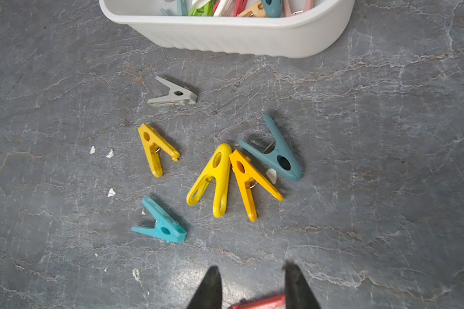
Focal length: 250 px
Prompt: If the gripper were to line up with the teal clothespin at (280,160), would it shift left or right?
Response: right

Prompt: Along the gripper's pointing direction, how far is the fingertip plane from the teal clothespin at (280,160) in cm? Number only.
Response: 11.1

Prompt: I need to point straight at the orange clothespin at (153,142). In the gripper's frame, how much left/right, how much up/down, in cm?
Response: 9.6 left, 2.4 down

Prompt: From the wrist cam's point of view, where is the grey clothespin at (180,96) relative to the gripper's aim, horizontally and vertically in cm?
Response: 6.9 left, 1.4 up

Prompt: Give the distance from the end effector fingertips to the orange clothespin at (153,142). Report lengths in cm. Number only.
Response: 18.8

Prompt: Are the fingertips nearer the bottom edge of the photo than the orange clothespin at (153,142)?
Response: yes

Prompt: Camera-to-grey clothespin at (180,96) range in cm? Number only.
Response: 25.0

